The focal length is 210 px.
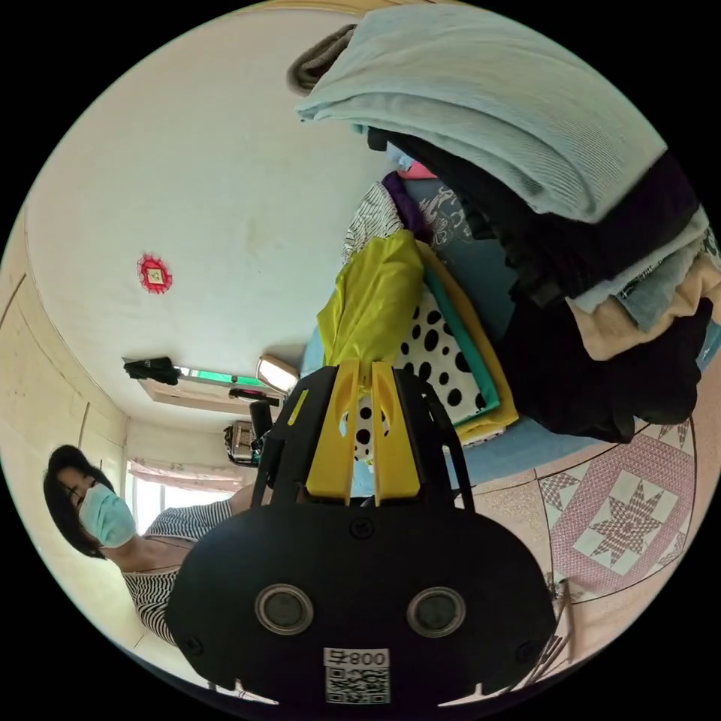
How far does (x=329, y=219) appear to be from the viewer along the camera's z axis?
0.828m

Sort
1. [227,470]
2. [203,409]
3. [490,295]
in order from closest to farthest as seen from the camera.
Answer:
[490,295], [203,409], [227,470]

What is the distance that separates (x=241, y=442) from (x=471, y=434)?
10.543 ft

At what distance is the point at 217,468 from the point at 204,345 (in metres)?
2.706

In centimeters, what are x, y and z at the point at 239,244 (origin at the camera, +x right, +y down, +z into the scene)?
(-61.1, -60.6, 83.5)

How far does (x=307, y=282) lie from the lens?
1.113 m

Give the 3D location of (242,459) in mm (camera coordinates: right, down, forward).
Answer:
(-1820, 1384, 2684)

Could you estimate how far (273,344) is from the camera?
151.1 centimetres

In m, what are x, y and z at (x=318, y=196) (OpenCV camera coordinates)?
(-0.192, -0.736, 0.723)

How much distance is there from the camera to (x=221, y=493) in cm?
274.5

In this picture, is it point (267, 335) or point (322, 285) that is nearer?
point (322, 285)

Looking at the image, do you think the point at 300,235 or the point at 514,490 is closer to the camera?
the point at 514,490

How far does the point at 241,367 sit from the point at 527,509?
7.117 ft

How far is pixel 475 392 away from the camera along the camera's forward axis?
0.739 feet

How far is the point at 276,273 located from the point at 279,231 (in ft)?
0.792

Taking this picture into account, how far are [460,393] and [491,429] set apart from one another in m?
0.062

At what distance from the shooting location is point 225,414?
8.467ft

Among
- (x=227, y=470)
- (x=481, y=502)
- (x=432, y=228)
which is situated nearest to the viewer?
(x=432, y=228)

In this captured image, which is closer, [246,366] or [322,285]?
[322,285]

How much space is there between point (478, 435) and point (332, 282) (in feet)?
3.640

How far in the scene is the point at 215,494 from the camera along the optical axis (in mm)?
2699

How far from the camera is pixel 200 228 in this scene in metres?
0.693

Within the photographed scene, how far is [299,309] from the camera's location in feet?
4.156
